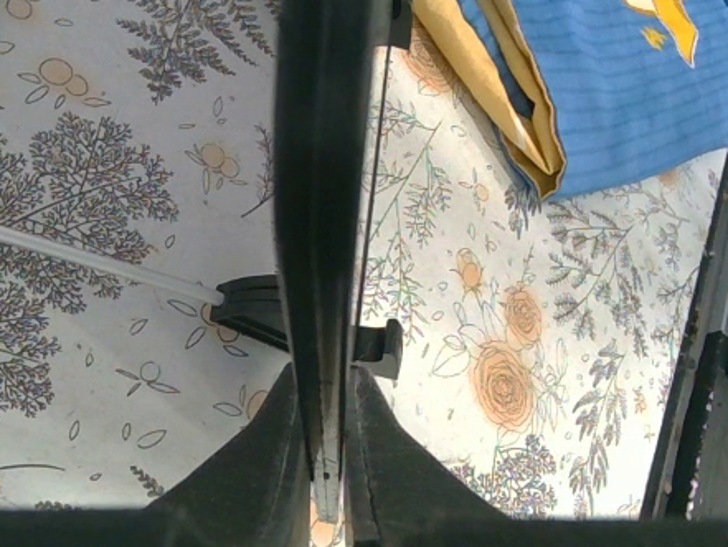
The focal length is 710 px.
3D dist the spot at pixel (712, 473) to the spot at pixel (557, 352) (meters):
0.137
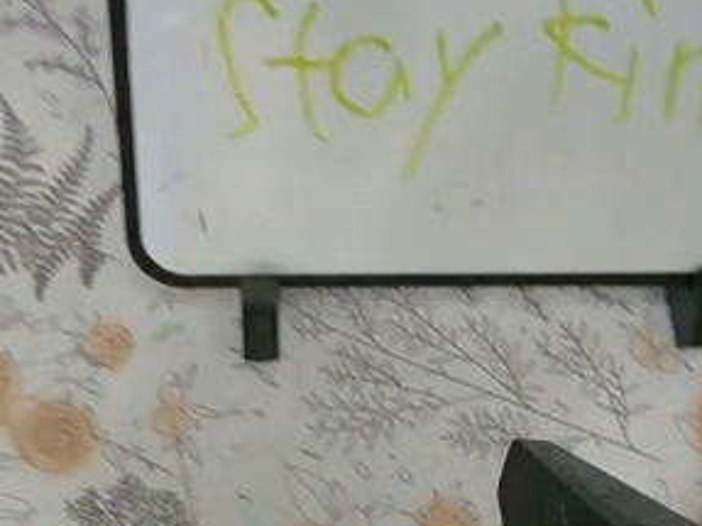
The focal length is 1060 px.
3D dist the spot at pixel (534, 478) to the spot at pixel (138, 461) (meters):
0.255
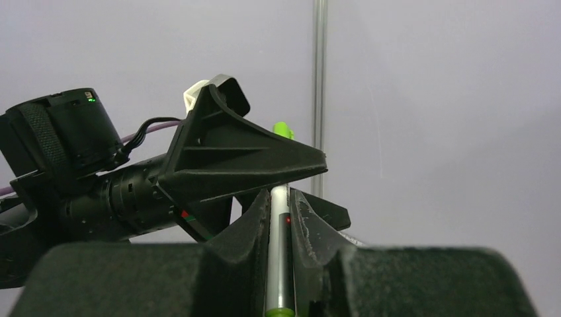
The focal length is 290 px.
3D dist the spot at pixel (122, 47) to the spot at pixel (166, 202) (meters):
0.525
